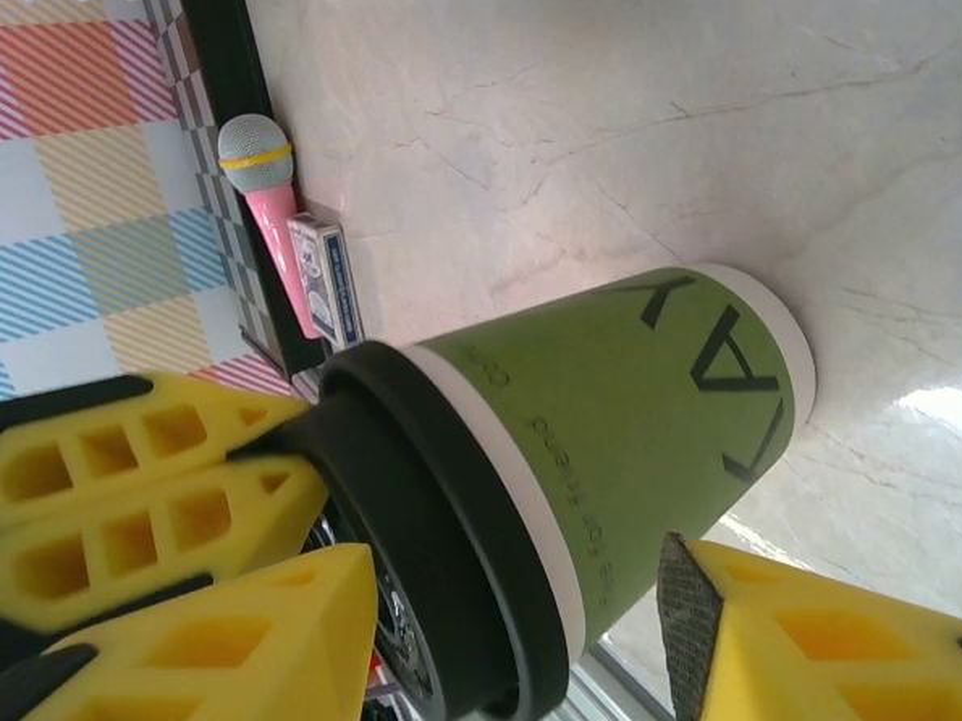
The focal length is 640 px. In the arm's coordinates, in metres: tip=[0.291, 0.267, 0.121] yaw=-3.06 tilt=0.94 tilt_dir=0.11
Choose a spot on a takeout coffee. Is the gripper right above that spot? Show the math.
Takeout coffee: pixel (647, 400)
Going straight down, the gripper lands at: (894, 348)
Offset right in the picture ≈ -0.021 m
Offset up in the picture ≈ 0.000 m
Picture right, in the arm's axes = (cos(yaw), sin(yaw)) = (cos(-3.06), sin(-3.06)) = (-0.997, -0.082)
Picture up, in the arm's axes = (-sin(yaw), cos(yaw)) = (0.082, -0.997)
Move = offset right × picture right + offset up × picture up = -0.021 × (-0.997, -0.082) + 0.000 × (0.082, -0.997) = (0.021, 0.002) m
New position = tip + move = (0.291, 0.267) + (0.021, 0.002) = (0.312, 0.269) m
Distance to move = √(0.021² + 0.002²) = 0.021 m
Lined up (within 0.02 m)? 0.021 ≥ 0.02, so no
